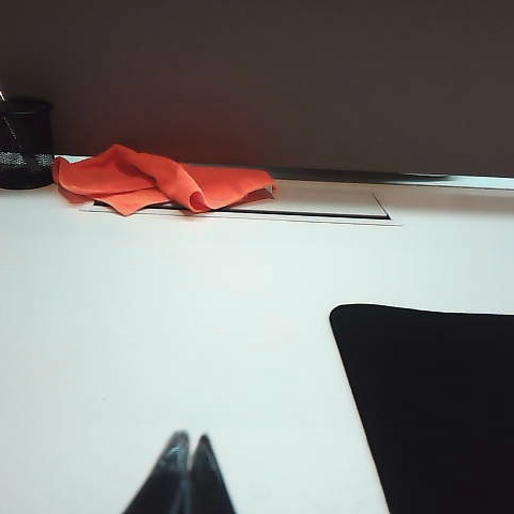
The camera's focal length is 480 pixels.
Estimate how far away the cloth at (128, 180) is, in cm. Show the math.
Real size ≈ 26.6 cm
Endpoints: (54, 168), (250, 202)
Apparent size = √((250 - 54)² + (202 - 168)²) = 199 px
Distance from the camera = focal length · real size / apparent size = 480 · 26.6 / 199 = 64.2 cm
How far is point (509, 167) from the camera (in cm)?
71.7
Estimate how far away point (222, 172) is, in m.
0.682
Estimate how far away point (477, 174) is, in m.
0.723
